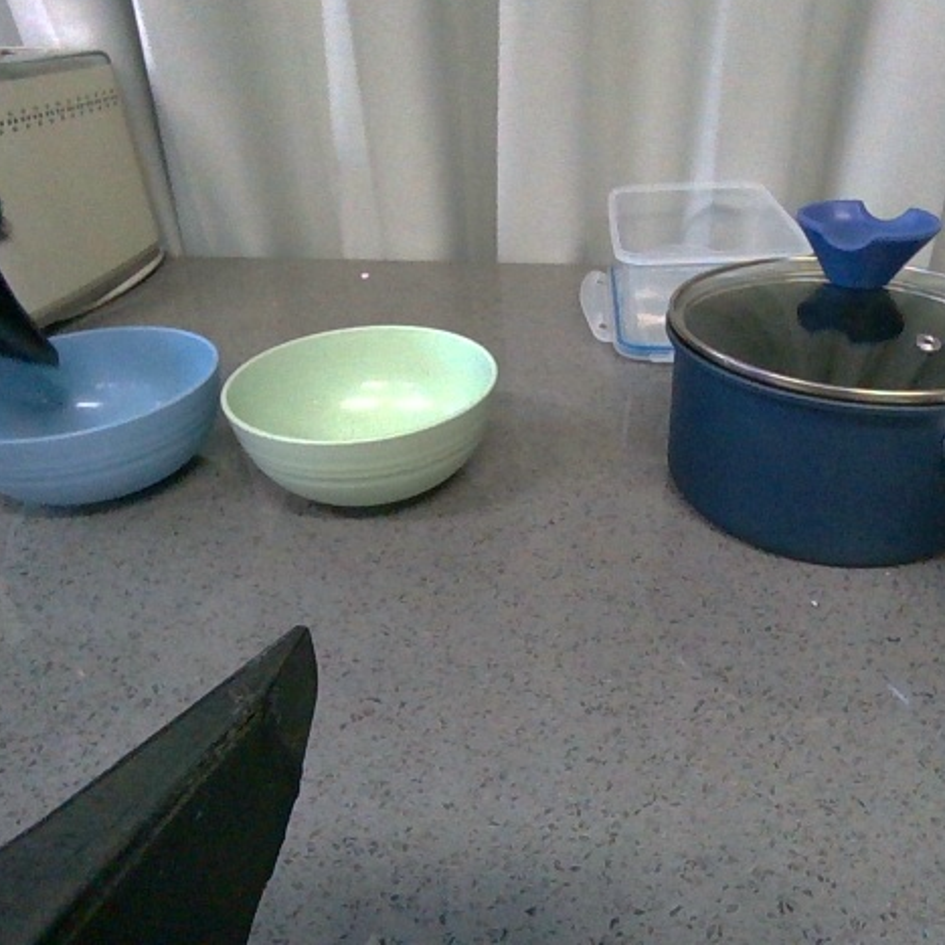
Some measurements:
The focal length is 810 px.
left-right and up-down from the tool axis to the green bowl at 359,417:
left by 0.126 meters / down by 0.133 meters
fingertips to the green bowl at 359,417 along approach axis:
0.333 meters
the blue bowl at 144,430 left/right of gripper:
left
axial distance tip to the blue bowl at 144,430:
0.255 meters
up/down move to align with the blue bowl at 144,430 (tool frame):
down by 0.101 meters
